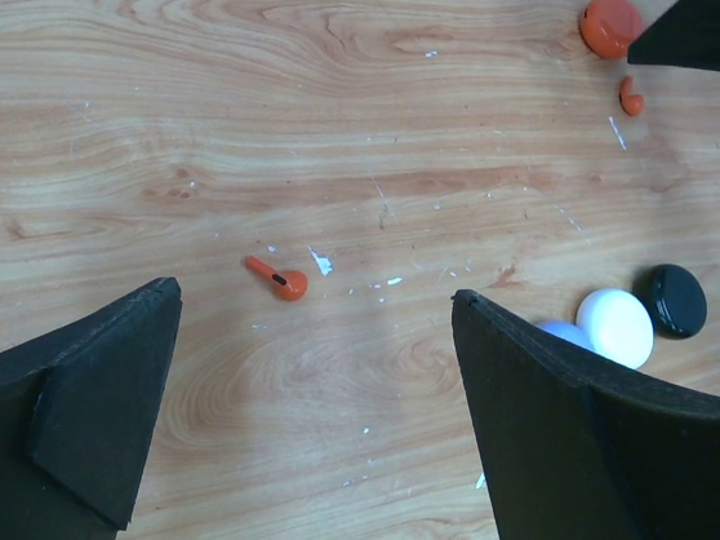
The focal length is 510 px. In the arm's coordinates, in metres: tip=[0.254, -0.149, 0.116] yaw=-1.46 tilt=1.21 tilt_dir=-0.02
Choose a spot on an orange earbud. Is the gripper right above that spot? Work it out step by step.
Orange earbud: at (632, 103)
Going straight down, the gripper lands at: (245, 335)
Gap right in the picture: about 0.272 m
Gap up in the picture: about 0.181 m
Picture right, in the arm's axes = (cos(yaw), sin(yaw)) = (cos(-1.46), sin(-1.46)) = (0.111, -0.994)
Picture up, in the arm's axes = (-sin(yaw), cos(yaw)) = (0.994, 0.111)
Move = gap right * picture right + gap up * picture up = 0.272 * (0.111, -0.994) + 0.181 * (0.994, 0.111) = (0.210, -0.250) m
Goal = tip + move = (0.254, -0.149) + (0.210, -0.250) = (0.464, -0.399) m
Length of the move = sqrt(0.210^2 + (-0.250)^2) = 0.326 m
Lined up (within 0.02 m)? 0.326 >= 0.02, so no
